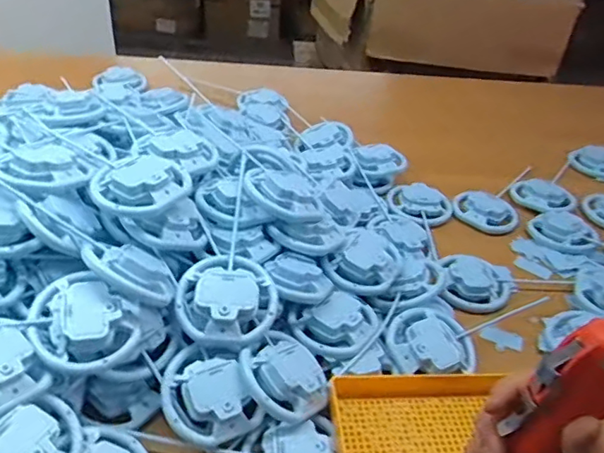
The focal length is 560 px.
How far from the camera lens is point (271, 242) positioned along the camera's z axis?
67.8 cm

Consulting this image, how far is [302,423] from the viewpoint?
55.4 centimetres

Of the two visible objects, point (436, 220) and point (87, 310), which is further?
point (436, 220)

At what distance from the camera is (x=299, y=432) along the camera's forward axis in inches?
21.58

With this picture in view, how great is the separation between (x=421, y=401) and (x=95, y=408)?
34.4 cm

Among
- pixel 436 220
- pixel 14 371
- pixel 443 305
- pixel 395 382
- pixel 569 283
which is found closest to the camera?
pixel 14 371

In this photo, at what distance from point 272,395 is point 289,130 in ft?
2.037

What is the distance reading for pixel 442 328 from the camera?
669 millimetres

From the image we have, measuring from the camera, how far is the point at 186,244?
0.618 metres

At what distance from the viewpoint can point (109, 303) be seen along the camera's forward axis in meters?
0.533

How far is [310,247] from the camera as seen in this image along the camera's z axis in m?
0.678

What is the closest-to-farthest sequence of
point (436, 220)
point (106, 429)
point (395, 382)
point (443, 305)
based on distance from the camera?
point (106, 429)
point (395, 382)
point (443, 305)
point (436, 220)

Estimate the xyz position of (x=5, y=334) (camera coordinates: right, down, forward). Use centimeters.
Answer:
(-26.9, 9.8, 50.4)

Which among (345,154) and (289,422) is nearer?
(289,422)

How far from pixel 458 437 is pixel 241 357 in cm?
24.2

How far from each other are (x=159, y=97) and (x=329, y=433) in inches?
26.37

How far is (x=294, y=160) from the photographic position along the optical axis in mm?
866

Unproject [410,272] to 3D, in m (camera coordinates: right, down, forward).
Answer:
(0.142, 0.061, 0.731)

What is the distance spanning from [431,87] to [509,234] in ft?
1.536

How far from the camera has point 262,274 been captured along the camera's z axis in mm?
607

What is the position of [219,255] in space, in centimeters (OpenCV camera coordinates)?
(-9.3, 3.3, 62.9)

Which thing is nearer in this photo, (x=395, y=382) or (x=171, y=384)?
(x=171, y=384)

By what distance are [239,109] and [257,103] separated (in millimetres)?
39
